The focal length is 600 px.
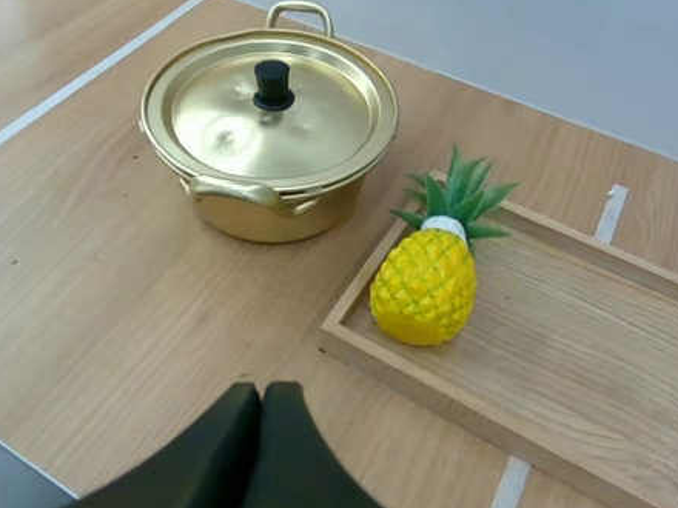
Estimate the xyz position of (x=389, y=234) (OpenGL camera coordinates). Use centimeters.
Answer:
(3.3, 1.3, -39.9)

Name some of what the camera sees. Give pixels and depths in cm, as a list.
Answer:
- tray [621, 364]: 36.7 cm
- pot [270, 137]: 37.7 cm

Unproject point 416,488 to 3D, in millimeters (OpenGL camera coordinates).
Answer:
(42, -126, -322)

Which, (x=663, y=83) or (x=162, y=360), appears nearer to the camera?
(x=162, y=360)

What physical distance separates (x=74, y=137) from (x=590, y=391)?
0.420 meters

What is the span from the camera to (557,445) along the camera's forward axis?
31.8 cm

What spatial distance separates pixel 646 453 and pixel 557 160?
245 millimetres

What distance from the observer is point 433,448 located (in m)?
0.336

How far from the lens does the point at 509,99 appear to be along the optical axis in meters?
0.538

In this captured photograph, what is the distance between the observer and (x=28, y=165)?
456 mm

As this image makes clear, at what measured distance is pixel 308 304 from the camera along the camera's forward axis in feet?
1.285

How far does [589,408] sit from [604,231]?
153 millimetres

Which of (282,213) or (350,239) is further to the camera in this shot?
(350,239)

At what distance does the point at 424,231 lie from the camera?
1.168 ft

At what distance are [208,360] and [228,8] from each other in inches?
15.84

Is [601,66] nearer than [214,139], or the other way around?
[214,139]

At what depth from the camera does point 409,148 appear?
49.0cm

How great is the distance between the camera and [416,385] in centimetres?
34.2
